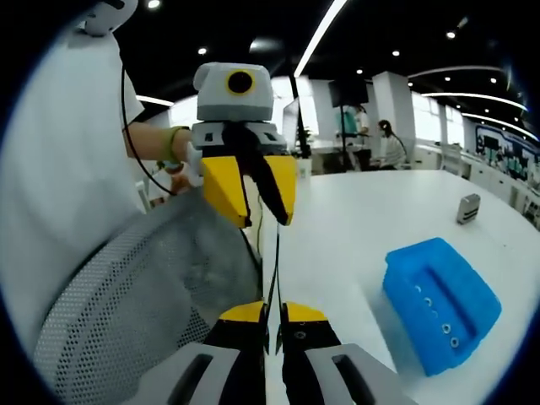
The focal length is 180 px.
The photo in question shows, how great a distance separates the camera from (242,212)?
9.4 cm

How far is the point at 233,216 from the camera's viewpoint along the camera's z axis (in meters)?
0.097

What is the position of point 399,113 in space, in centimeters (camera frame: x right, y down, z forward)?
(275.2, -222.6, 263.1)

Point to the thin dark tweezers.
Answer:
(278, 262)

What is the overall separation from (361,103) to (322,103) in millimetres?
2994

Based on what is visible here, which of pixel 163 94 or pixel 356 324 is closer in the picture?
pixel 356 324

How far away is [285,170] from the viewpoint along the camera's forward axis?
12.4cm

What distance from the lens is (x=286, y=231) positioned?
1.197 feet

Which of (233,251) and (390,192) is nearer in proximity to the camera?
(233,251)

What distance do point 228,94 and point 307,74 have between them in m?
4.823

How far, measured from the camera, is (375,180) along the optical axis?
0.603m

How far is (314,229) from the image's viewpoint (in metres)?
0.359

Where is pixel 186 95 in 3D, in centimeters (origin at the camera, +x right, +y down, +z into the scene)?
(-219.5, -306.9, 337.3)

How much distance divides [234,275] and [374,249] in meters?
0.231

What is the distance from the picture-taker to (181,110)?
3.575 m

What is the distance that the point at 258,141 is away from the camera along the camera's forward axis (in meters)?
0.138

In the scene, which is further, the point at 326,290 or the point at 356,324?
the point at 326,290

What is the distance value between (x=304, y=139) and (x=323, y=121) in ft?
12.625
